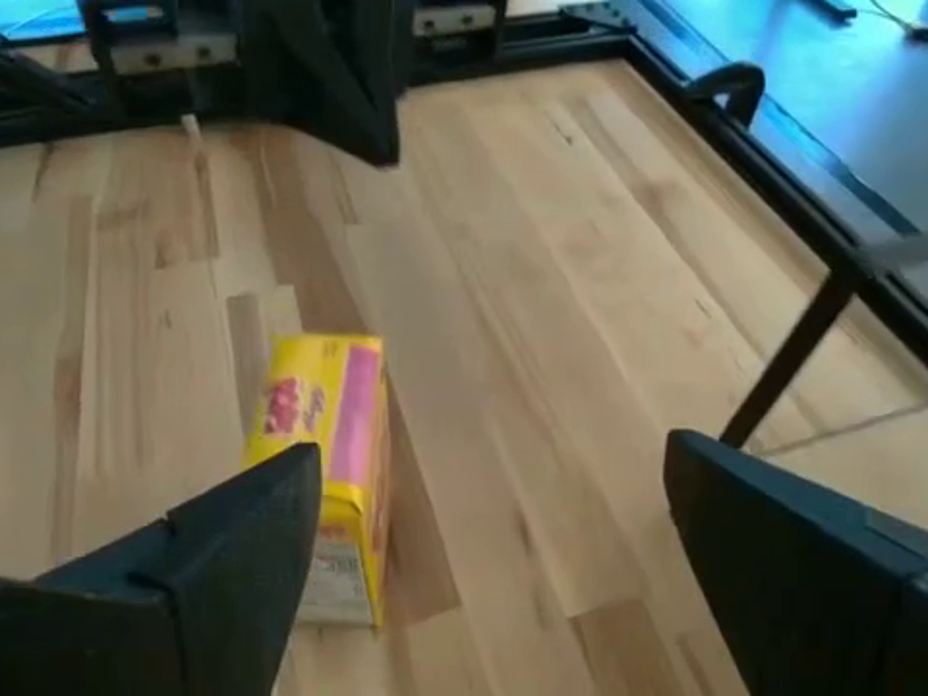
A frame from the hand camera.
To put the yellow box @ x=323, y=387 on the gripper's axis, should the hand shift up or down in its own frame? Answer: down
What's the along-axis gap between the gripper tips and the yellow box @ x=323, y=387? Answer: 10.4 cm
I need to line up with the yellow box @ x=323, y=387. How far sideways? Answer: 5.0 cm to the left
